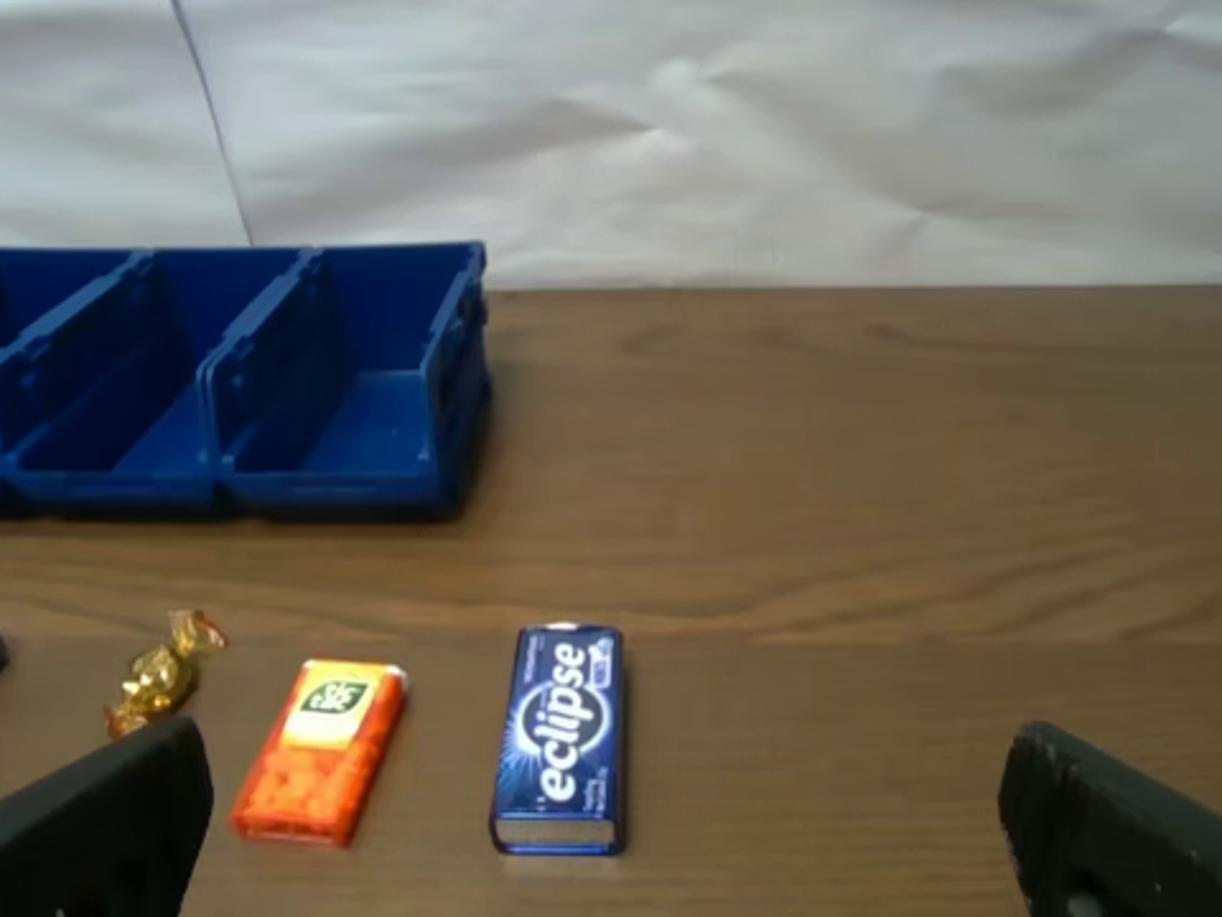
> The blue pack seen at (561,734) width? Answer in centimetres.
It's about 3.9 centimetres across.
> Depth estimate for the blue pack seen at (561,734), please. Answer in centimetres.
The camera is 26.7 centimetres from the blue pack seen at (561,734).
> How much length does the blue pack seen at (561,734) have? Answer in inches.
Maybe 3.1 inches.
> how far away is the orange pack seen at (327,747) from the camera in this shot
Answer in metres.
Roughly 0.276 metres.
